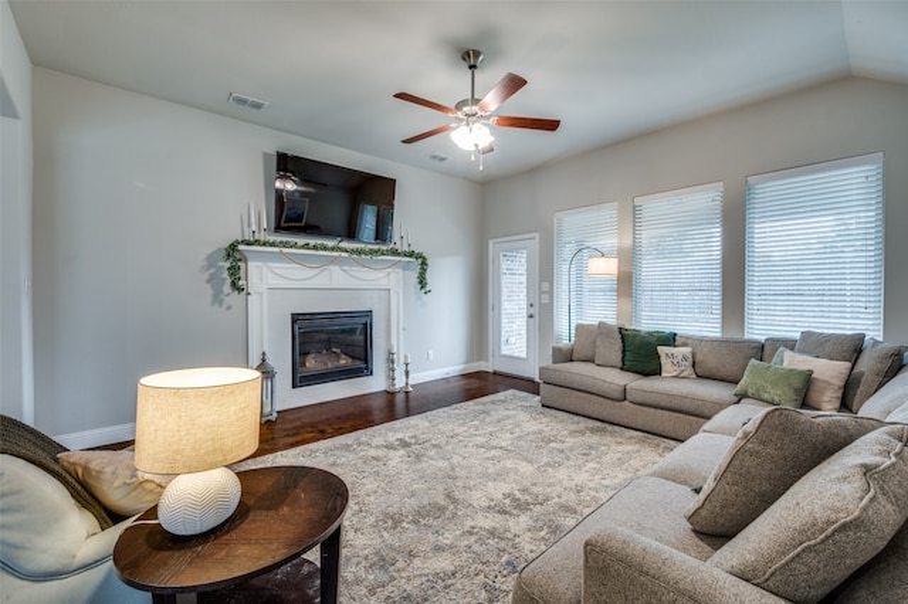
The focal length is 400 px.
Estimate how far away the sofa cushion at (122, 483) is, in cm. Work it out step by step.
Edge pixels: (62, 452), (146, 510)
Actual size ≈ 33.6 cm
Size in pixels = √((146 - 62)² + (510 - 452)²) = 102 px
Distance = focal length × actual size / size in pixels = 400 × 33.6 / 102 = 131.8 cm
